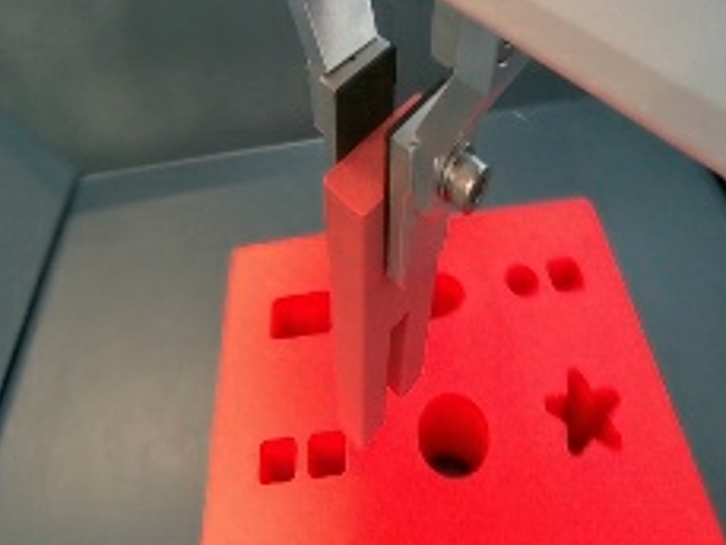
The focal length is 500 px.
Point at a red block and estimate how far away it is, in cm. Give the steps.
Position in the image: (531, 543)
Endpoints: (210, 468), (692, 468)
Size in pixels = 692 − 210 = 482 px
Physical size ≈ 22.6 cm
Depth = focal length × physical size / size in pixels = 500 × 22.6 / 482 = 23.4 cm
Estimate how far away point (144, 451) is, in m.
0.309
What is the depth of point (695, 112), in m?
0.062
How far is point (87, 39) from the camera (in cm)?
39.0
